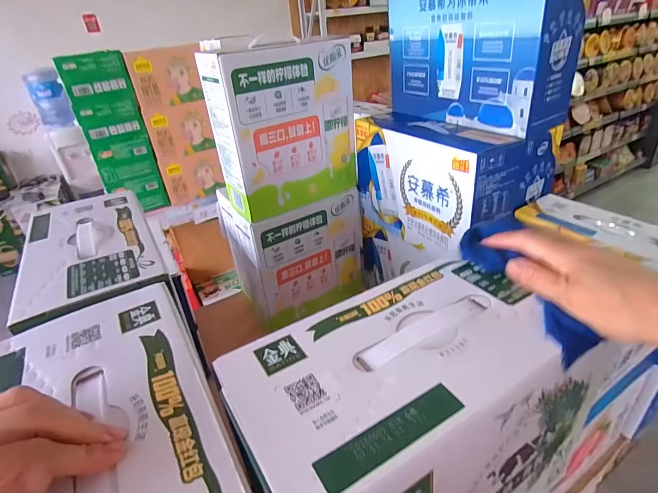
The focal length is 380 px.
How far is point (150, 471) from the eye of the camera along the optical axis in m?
0.198

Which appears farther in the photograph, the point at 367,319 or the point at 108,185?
the point at 108,185

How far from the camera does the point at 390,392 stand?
8.85 inches

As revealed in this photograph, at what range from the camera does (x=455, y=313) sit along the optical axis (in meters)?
0.280

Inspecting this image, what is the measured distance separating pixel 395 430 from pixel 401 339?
0.070m

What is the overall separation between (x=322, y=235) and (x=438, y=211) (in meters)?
0.292

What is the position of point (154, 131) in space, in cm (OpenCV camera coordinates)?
(-73.3, -48.4, 159.1)

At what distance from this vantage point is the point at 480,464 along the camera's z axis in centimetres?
24.0

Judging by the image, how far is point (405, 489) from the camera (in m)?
0.197

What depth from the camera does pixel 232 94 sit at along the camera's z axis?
25.11 inches

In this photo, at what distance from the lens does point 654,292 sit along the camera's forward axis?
8.91 inches

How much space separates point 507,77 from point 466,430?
56.7 centimetres

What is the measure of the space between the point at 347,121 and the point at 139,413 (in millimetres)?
691

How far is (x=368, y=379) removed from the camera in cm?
23.4

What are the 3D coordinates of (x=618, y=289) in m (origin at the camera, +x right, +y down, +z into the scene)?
(0.183, 0.027, 0.239)

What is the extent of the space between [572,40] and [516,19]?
0.314ft

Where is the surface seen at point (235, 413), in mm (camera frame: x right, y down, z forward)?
(-55, 99, 223)

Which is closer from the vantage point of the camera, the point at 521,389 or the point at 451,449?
the point at 451,449

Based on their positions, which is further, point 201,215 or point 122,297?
point 201,215

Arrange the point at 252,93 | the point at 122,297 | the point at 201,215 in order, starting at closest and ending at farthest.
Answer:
1. the point at 122,297
2. the point at 252,93
3. the point at 201,215

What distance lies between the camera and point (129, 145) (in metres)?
1.580

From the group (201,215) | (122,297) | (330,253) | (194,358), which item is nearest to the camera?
(194,358)
